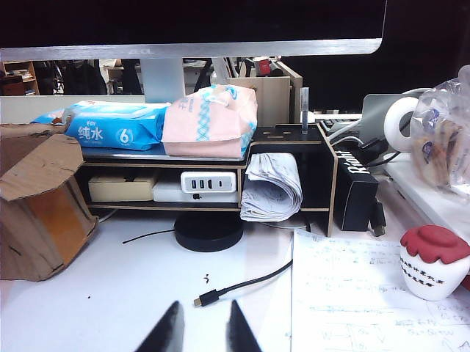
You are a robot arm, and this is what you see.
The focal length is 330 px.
the paper box at <48, 223> separation from fingertips: 0.35 m
